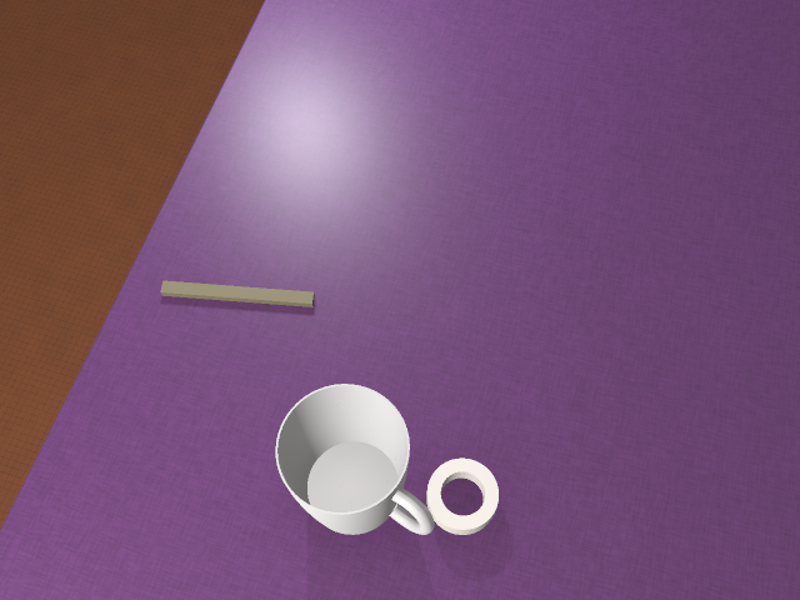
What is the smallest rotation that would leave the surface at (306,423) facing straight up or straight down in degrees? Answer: 86°
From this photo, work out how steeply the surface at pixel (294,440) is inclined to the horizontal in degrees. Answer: 86°
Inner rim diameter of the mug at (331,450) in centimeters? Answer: 8.3 centimetres
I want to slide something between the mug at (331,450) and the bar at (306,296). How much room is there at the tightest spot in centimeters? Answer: 11.7 centimetres
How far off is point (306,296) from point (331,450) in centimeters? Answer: 13.1 centimetres
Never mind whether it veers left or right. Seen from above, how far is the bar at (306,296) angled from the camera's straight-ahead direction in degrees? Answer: 83°
